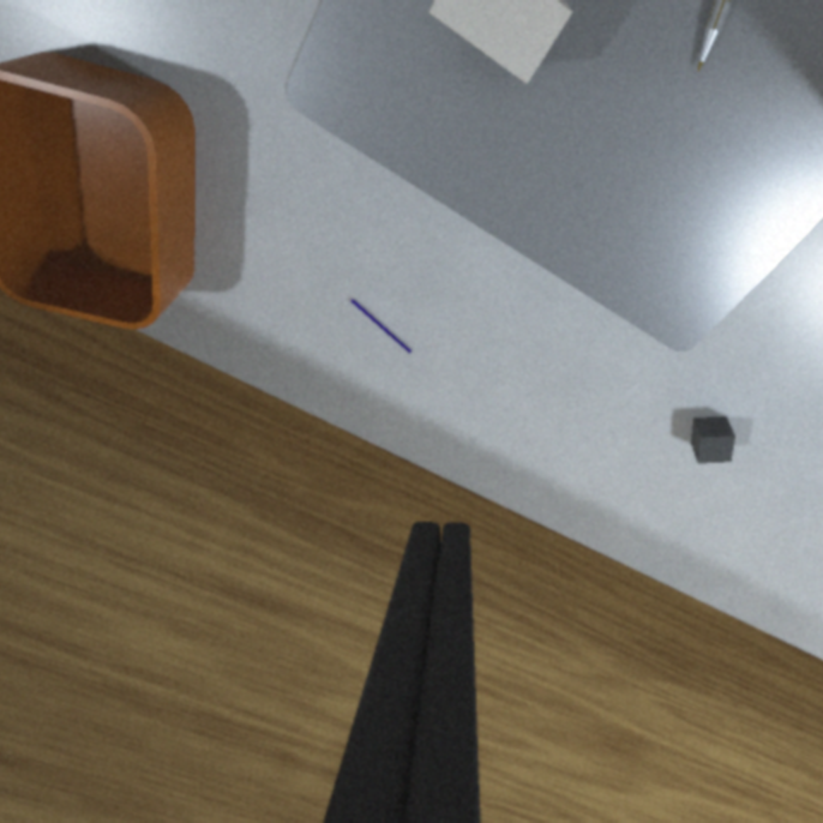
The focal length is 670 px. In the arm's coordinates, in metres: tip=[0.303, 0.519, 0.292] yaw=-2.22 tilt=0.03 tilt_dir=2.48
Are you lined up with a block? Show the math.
Block: pixel (506, 28)
Where the gripper would land: (486, 139)
Gap right in the image ≈ 0.012 m
Gap up in the image ≈ 0.070 m
Image right, in the arm's axes = (cos(yaw), sin(yaw)) = (cos(-2.22), sin(-2.22)) = (-0.605, -0.797)
Image up, in the arm's axes = (-sin(yaw), cos(yaw)) = (0.797, -0.605)
Move = gap right × image right + gap up × image up = 0.012 × (-0.605, -0.797) + 0.070 × (0.797, -0.605) = (0.049, -0.052) m
Target = tip + move = (0.303, 0.519) + (0.049, -0.052) = (0.352, 0.467) m
Length of the move = √(0.049² + (-0.052)²) = 0.071 m
Lined up (within 0.02 m)? 0.071 ≥ 0.02, so no
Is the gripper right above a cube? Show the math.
Cube: pixel (712, 439)
Where the gripper would land: (486, 139)
Gap right in the image ≈ 0.183 m
Gap up in the image ≈ -0.224 m
Image right, in the arm's axes = (cos(yaw), sin(yaw)) = (cos(-2.22), sin(-2.22)) = (-0.605, -0.797)
Image up, in the arm's axes = (-sin(yaw), cos(yaw)) = (0.797, -0.605)
Move = gap right × image right + gap up × image up = 0.183 × (-0.605, -0.797) + (-0.224) × (0.797, -0.605) = (-0.289, -0.010) m
Target = tip + move = (0.303, 0.519) + (-0.289, -0.010) = (0.014, 0.509) m
Length of the move = √((-0.289)² + (-0.010)²) = 0.289 m
Lined up (within 0.02 m)? 0.289 ≥ 0.02, so no
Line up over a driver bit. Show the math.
Driver bit: pixel (381, 326)
Where the gripper would land: (486, 139)
Gap right in the image ≈ -0.080 m
Gap up in the image ≈ -0.139 m
Image right, in the arm's axes = (cos(yaw), sin(yaw)) = (cos(-2.22), sin(-2.22)) = (-0.605, -0.797)
Image up, in the arm's axes = (-sin(yaw), cos(yaw)) = (0.797, -0.605)
Move = gap right × image right + gap up × image up = -0.080 × (-0.605, -0.797) + (-0.139) × (0.797, -0.605) = (-0.062, 0.148) m
Target = tip + move = (0.303, 0.519) + (-0.062, 0.148) = (0.241, 0.667) m
Length of the move = √((-0.062)² + 0.148²) = 0.160 m
Lined up before moving (within 0.02 m)? 0.160 ≥ 0.02, so no
